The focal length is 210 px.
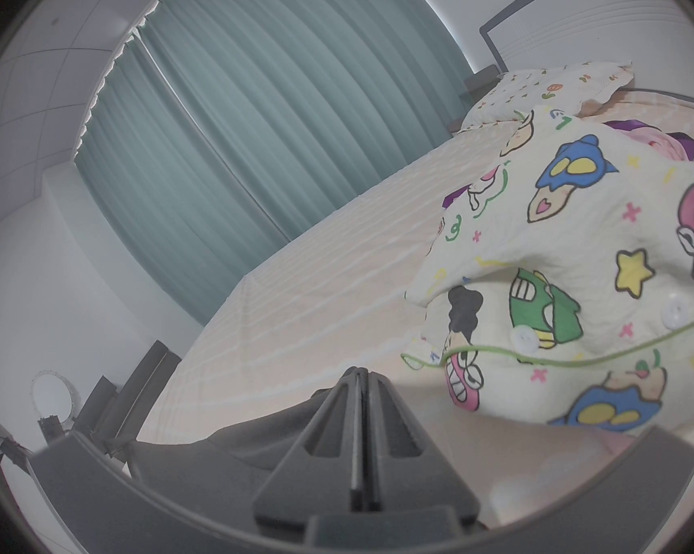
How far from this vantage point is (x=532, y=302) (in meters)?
0.087

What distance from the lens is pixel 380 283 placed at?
1.019 ft

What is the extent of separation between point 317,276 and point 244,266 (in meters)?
1.414

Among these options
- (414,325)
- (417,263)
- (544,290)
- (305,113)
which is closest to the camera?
(544,290)

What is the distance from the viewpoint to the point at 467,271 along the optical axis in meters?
0.106

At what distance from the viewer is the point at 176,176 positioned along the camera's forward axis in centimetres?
124.1

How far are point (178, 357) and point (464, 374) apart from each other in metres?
2.557

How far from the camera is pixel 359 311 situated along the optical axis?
0.961 feet

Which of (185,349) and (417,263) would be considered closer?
(417,263)

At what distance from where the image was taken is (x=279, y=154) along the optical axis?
1.196 meters

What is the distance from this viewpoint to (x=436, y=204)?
0.390 metres

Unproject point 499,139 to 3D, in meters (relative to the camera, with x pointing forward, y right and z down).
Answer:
(0.440, 0.437, -0.394)

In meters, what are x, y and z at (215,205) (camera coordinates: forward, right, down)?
(1.388, -0.996, -0.527)

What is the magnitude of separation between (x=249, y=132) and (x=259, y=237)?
753mm

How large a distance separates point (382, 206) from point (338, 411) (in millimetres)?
611

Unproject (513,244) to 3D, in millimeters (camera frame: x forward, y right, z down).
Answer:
(77, 75, -14)

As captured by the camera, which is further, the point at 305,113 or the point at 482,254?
the point at 305,113

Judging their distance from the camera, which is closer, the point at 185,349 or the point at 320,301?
the point at 320,301

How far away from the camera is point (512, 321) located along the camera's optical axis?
88 mm

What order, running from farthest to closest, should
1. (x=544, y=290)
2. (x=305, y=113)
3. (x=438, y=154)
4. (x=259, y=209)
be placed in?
(x=259, y=209) > (x=305, y=113) > (x=438, y=154) > (x=544, y=290)

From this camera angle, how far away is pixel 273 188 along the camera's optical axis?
1.318 metres

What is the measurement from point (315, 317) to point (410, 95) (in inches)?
54.71

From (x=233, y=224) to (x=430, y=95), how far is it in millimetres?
1630
